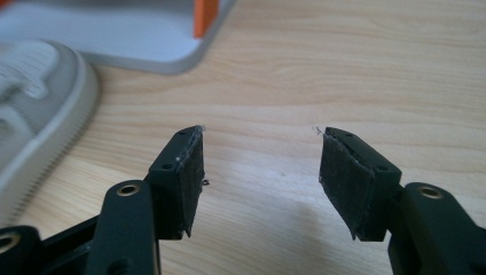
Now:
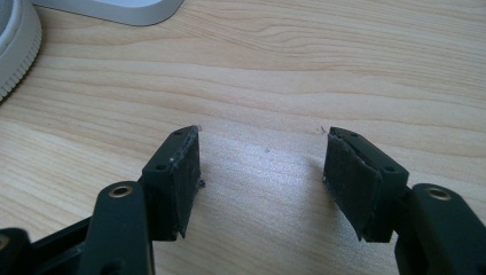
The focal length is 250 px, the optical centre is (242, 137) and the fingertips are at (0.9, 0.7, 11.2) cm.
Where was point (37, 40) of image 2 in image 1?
[93, 91]
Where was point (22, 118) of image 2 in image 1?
[88, 156]
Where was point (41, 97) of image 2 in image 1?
[101, 139]
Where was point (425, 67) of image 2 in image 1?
[421, 93]
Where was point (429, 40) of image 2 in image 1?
[423, 68]
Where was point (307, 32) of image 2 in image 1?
[313, 69]
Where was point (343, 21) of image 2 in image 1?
[345, 56]
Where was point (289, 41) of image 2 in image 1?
[297, 78]
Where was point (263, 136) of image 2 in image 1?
[279, 162]
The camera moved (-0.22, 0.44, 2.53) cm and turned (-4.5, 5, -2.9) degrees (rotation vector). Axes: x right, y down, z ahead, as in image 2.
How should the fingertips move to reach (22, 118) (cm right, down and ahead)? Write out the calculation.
In image 1: (88, 156)
Lens distortion: small
Without the rotation = (88, 156) rotated by (4.5, -5, 2.9) degrees = (56, 128)
Parallax in x = 56 - 22 = 34 px
Pixels from centre = 56 - 242 = -186 px
Depth = (focal length × move right - pixels from centre × move ahead) / parallax = (250 × (-0.22) - (-186) × 2.53) / 34 = (-55 - (-470.58)) / 34 = 415.58 / 34 = 12.2 cm
Right of the camera ≈ -10.9 cm
Down from the camera ≈ -0.9 cm
Offset = (right, down, depth) - fingertips = (-10.9, -0.9, 12.2) - (0.9, 0.7, 11.2) = (-11.8, -1.6, 1.0) cm
Between the fingers? no
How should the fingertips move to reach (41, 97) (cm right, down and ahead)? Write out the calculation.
In image 1: (101, 139)
Lens distortion: small
Without the rotation = (101, 139) rotated by (4.5, -5, 2.9) degrees = (71, 111)
Parallax in x = 71 - 41 = 30 px
Pixels from centre = 71 - 242 = -171 px
Depth = (focal length × move right - pixels from centre × move ahead) / parallax = (250 × (-0.22) - (-171) × 2.53) / 30 = (-55 - (-432.63)) / 30 = 377.63 / 30 = 12.6 cm
Right of the camera = (x - centre x) × depth / focal length = (41 - 242) × 12.6 / 250 = -10.1 cm
Down from the camera = (y - centre y) × depth / focal length = (97 - 137) × 12.6 / 250 = -2.0 cm
Offset = (right, down, depth) - fingertips = (-10.1, -2.0, 12.6) - (0.9, 0.7, 11.2) = (-11.0, -2.7, 1.4) cm
Between the fingers? no
